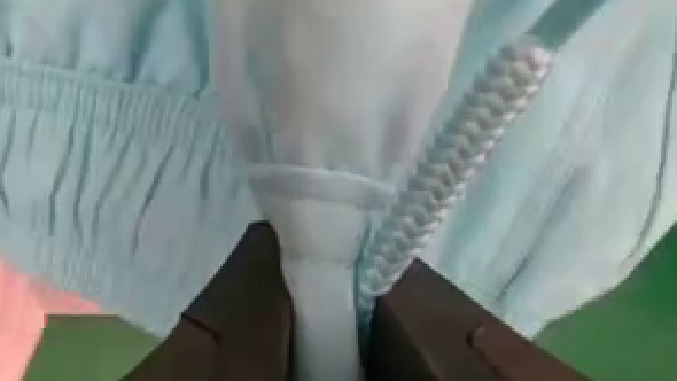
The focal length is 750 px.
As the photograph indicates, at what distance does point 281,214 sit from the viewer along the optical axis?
89mm

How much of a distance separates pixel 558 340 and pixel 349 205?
30.2cm

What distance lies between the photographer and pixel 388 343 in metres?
0.079

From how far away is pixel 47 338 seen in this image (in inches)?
9.61

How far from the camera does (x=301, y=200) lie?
89 mm

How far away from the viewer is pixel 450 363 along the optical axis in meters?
0.068

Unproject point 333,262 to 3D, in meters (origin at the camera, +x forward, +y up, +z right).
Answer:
(0.088, -0.008, -0.001)

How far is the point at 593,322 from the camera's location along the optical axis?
37.6cm

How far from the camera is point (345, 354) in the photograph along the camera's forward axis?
0.083 meters

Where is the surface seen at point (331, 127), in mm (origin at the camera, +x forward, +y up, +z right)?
(91, 8, -1)

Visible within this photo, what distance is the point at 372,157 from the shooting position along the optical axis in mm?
92

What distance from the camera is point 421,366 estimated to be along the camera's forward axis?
0.228ft

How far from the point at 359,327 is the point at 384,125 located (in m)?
0.024

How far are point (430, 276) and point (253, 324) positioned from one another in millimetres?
23

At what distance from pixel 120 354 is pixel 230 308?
7.81 inches

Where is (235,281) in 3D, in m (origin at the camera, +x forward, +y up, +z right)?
(0.082, -0.010, -0.011)
